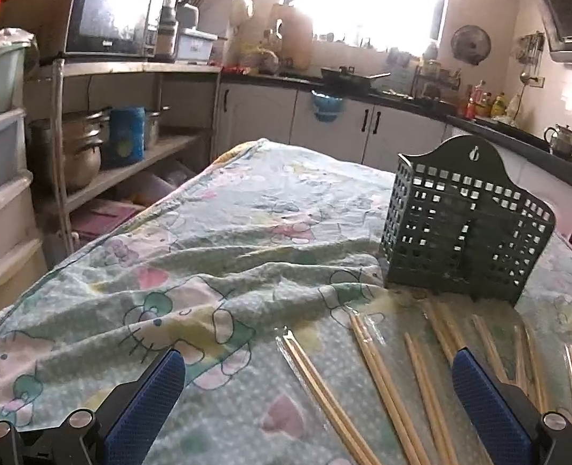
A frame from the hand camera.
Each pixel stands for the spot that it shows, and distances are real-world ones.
As the crow flies, the spot at (469, 73) to the spot at (195, 119) is 1827 millimeters.
Taking depth into account, the spot at (508, 316) and the spot at (415, 459) are 220 millimeters apart.
In this image, the depth of the spot at (508, 316) is roughly 285 millimeters.
distance from the spot at (345, 427) to the spot at (180, 449) is roughly 97 millimeters
Between the spot at (180, 449) and the spot at (334, 71), the nearer to the camera turns out to be the spot at (180, 449).
The distance between the camera and the spot at (195, 119) comes out to 1723 millimeters.
Along the camera's viewing axis, the spot at (345, 427) is 168 millimeters out.
The spot at (415, 459) is at a depth of 145 millimeters.
